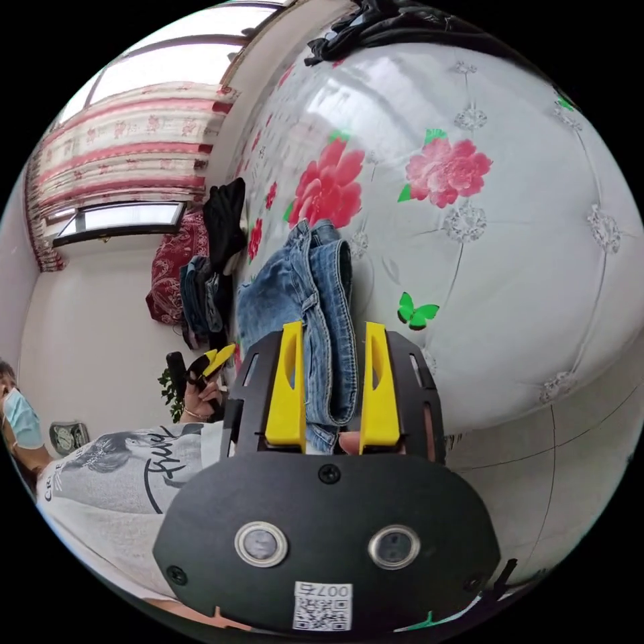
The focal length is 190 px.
**Question:** Which one is more distant from the lens: point column 168, row 335 or point column 259, row 166?
**Answer:** Point column 168, row 335 sits farther back.

**Question:** Going by depth from the camera, is point column 488, row 290 the nearer one relative to point column 268, row 182?
**Answer:** Yes

**Question:** Please compare point column 174, row 265 and point column 444, row 274 and say which is nearer to the camera.
**Answer:** I'd say point column 444, row 274.

**Question:** Work out how far point column 406, row 284 is from the camera's viewpoint. No need to be exact.
**Answer:** The camera is 17 centimeters from point column 406, row 284.

**Question:** Estimate how far point column 268, row 182 lies from point column 406, row 284 in the physical scene. No need to be exact.
**Answer:** Looks like 60 centimeters.

